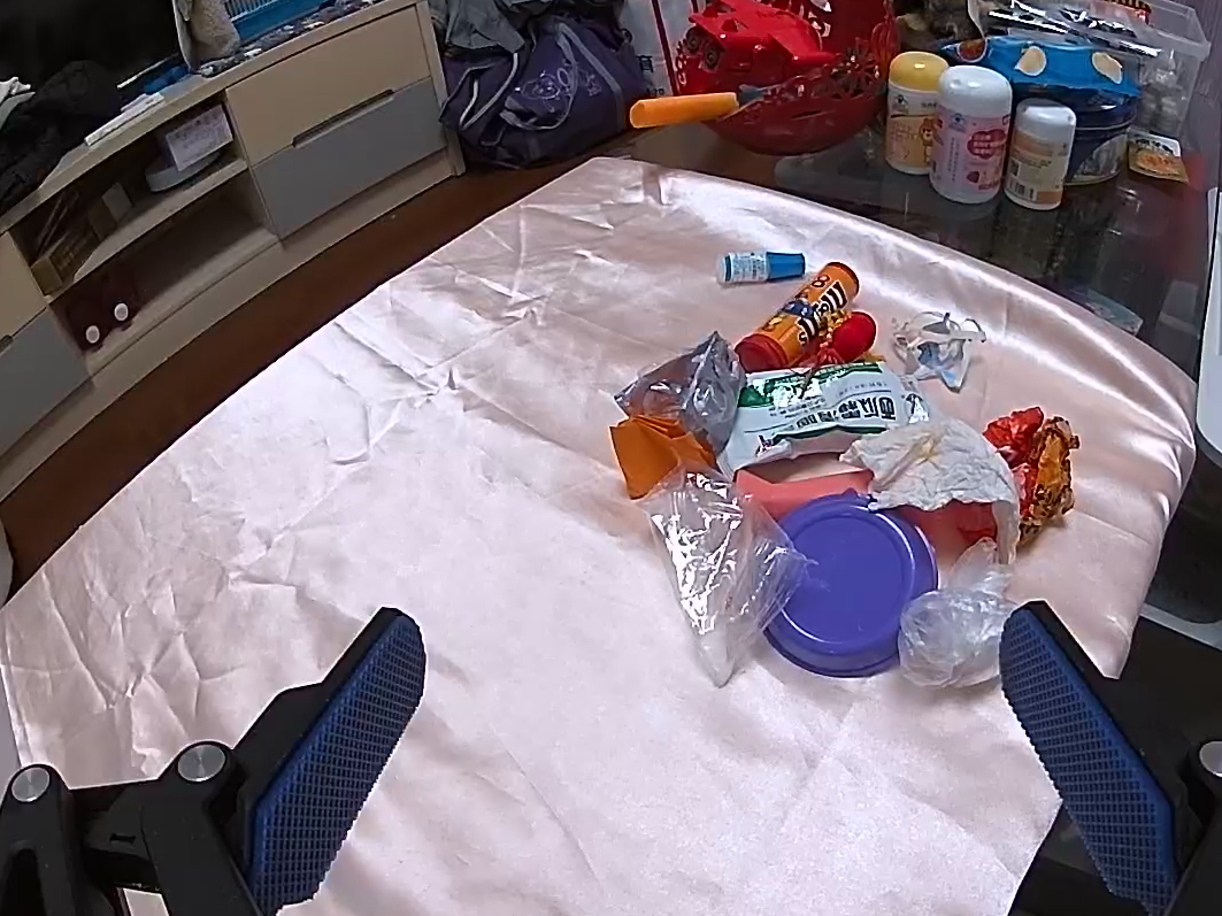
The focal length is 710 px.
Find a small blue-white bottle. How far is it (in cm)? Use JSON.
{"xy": [759, 266], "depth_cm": 45.4}
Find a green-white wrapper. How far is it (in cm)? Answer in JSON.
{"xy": [824, 415], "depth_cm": 34.3}
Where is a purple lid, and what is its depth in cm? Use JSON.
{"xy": [847, 582], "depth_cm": 27.3}
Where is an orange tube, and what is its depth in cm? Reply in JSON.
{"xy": [801, 317], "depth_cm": 39.3}
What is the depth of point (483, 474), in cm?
35.9
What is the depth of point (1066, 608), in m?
0.280
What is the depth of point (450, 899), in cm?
20.6
